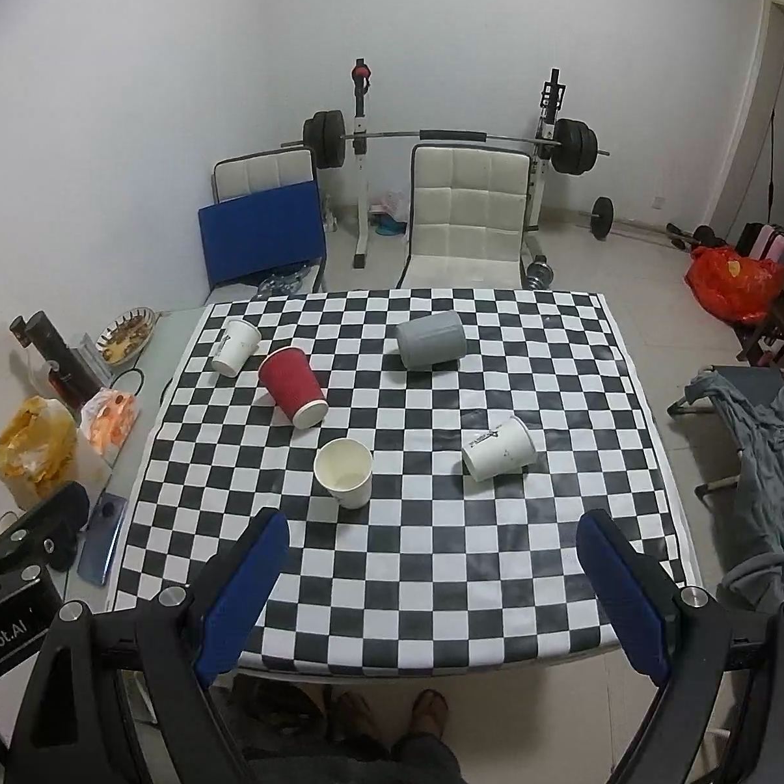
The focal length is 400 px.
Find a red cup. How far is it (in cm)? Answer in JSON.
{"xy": [293, 386], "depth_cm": 58.5}
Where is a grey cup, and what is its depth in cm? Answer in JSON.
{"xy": [430, 339], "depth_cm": 64.8}
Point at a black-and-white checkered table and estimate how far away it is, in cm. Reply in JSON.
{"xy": [435, 580], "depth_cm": 49.1}
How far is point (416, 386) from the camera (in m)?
0.677
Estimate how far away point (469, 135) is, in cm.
169.2
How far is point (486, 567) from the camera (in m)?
0.502
